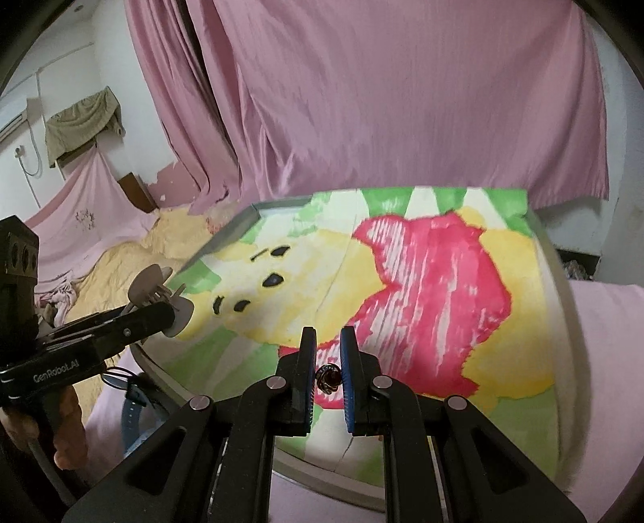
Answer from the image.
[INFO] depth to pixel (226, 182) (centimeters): 141
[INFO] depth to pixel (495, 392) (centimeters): 11
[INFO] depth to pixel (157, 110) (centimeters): 110
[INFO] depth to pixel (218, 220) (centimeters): 114
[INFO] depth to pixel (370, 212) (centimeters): 26
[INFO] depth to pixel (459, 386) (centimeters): 12
